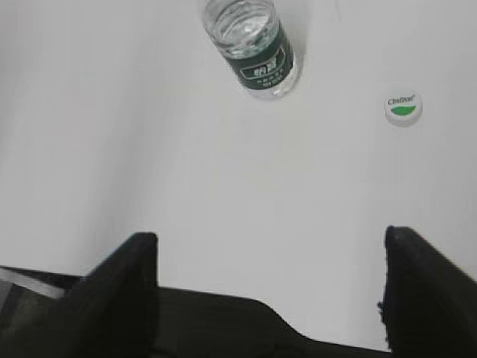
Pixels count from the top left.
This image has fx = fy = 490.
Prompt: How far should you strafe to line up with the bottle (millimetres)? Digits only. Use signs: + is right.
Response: -18

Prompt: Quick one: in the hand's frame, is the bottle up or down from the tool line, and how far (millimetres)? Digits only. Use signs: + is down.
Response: -15

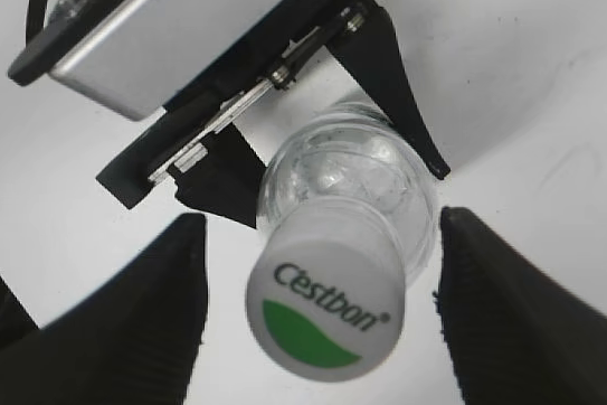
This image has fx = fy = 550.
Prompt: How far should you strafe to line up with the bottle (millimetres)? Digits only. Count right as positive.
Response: 5

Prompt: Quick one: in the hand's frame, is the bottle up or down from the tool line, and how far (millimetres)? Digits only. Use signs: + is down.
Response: -10

